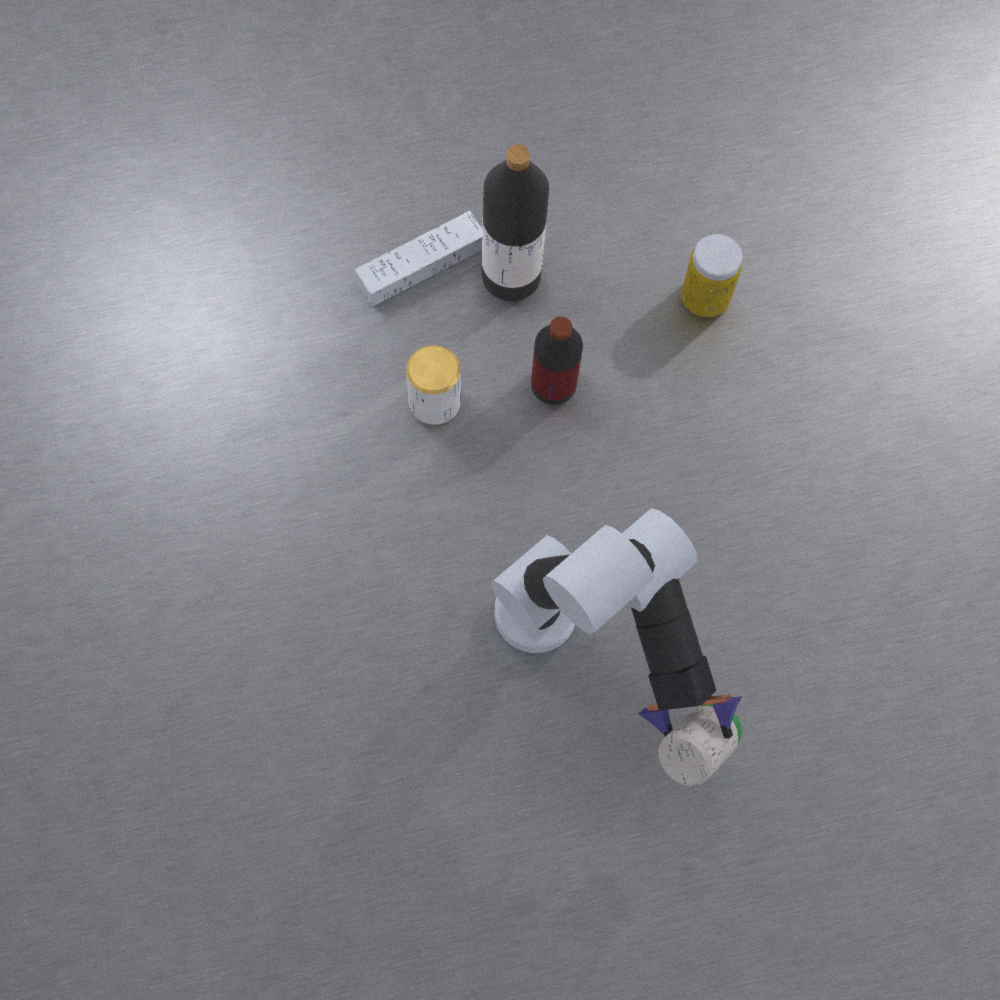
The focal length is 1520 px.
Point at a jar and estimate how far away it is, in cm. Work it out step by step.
Pixel: (712, 275)
Edges: (688, 267), (736, 283)
Span in pixels = sqrt((736 - 688)^2 + (283 - 267)^2) = 51 px
True span: about 7.0 cm
Depth = focal length * true span / span in pixels = 1520 * 7.0 / 51 = 208.6 cm
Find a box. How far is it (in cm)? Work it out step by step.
Pixel: (419, 258)
Edges: (411, 240), (429, 276)
Span in pixels = sqrt((429 - 411)^2 + (276 - 240)^2) = 40 px
True span: about 5.8 cm
Depth = focal length * true span / span in pixels = 1520 * 5.8 / 40 = 220.4 cm
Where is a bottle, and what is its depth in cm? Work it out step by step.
Pixel: (514, 226)
Edges: (483, 221), (545, 223)
Span in pixels = sqrt((545 - 483)^2 + (223 - 221)^2) = 62 px
True span: about 8.4 cm
Depth = focal length * true span / span in pixels = 1520 * 8.4 / 62 = 205.9 cm
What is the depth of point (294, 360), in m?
2.187
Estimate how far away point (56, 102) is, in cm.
233.6
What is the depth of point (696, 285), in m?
2.154
